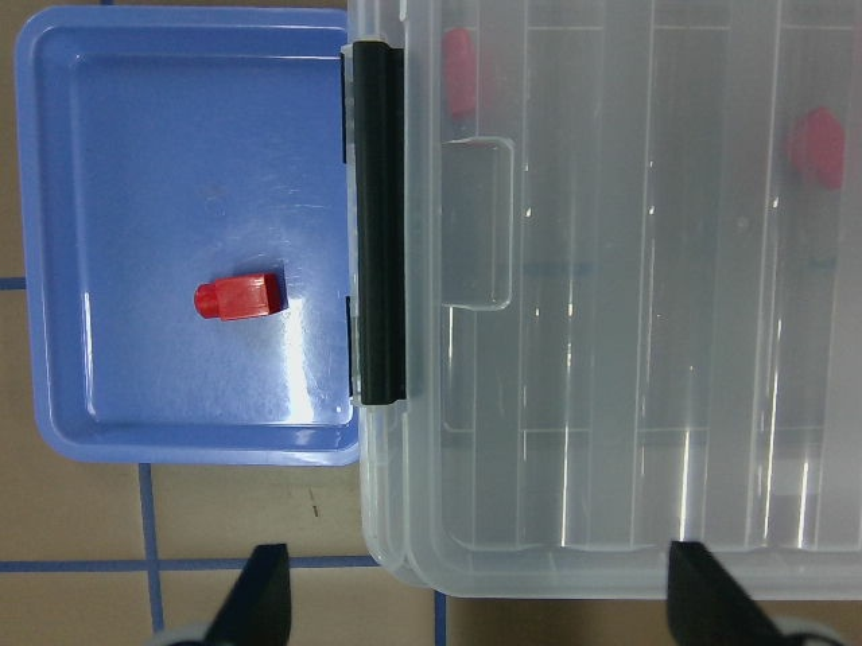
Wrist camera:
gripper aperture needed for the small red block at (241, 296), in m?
0.032
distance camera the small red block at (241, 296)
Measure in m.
0.458
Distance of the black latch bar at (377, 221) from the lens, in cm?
30.9
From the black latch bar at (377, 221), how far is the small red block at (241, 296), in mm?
191
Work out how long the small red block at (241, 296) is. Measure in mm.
63
